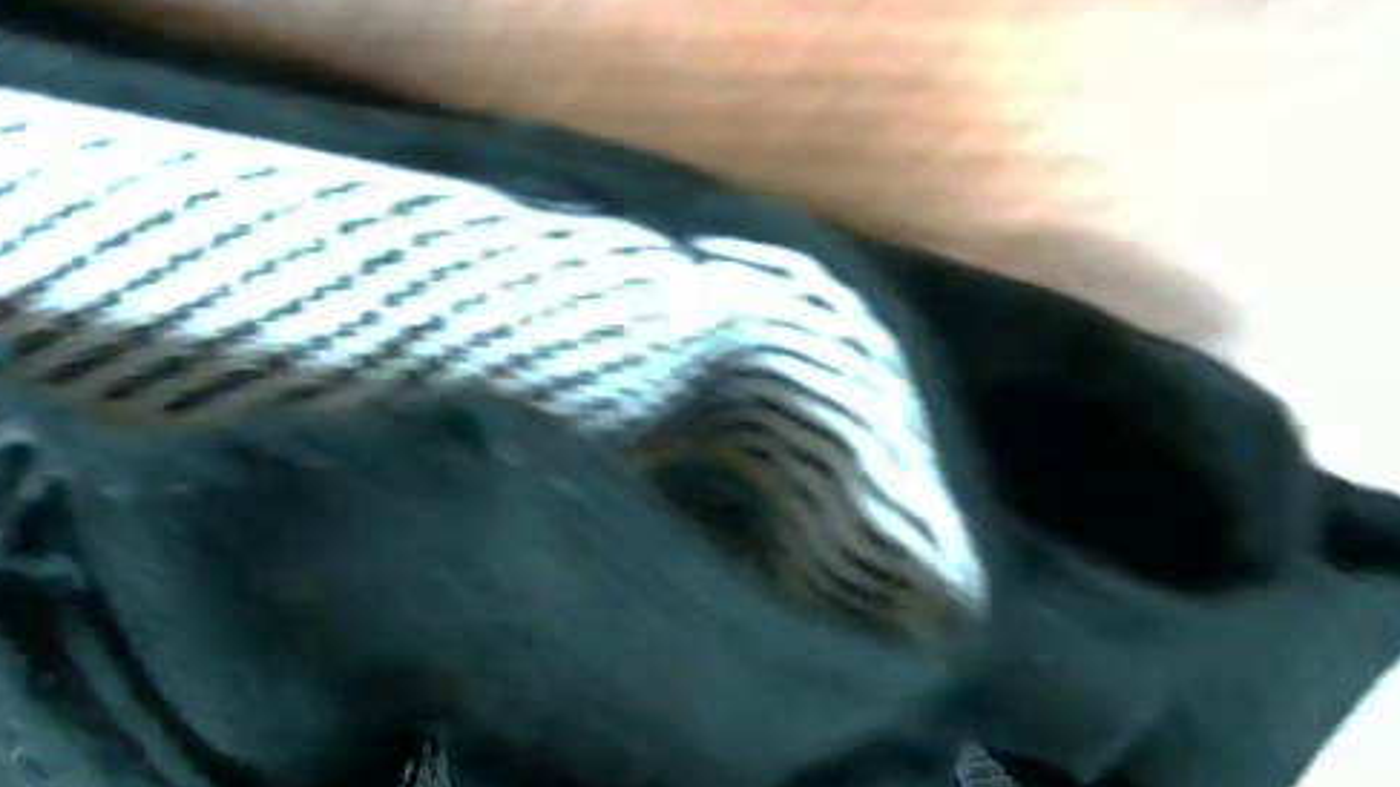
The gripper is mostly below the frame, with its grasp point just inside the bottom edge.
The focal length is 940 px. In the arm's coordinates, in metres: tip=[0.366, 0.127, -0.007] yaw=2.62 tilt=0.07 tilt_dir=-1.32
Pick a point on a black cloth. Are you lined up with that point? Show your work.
Black cloth: at (136, 624)
Going straight down, the gripper lands at: (705, 775)
Gap right in the picture ≈ -0.054 m
Gap up in the picture ≈ 0.019 m
Picture right, in the arm's axes = (cos(yaw), sin(yaw)) = (cos(2.62), sin(2.62)) = (-0.867, 0.498)
Picture up, in the arm's axes = (-sin(yaw), cos(yaw)) = (-0.498, -0.867)
Move = gap right × picture right + gap up × picture up = -0.054 × (-0.867, 0.498) + 0.019 × (-0.498, -0.867) = (0.037, -0.043) m
Goal = tip + move = (0.366, 0.127) + (0.037, -0.043) = (0.403, 0.084) m
Length of the move = √(0.037² + (-0.043)²) = 0.057 m
Lined up (within 0.02 m)? 0.057 ≥ 0.02, so no
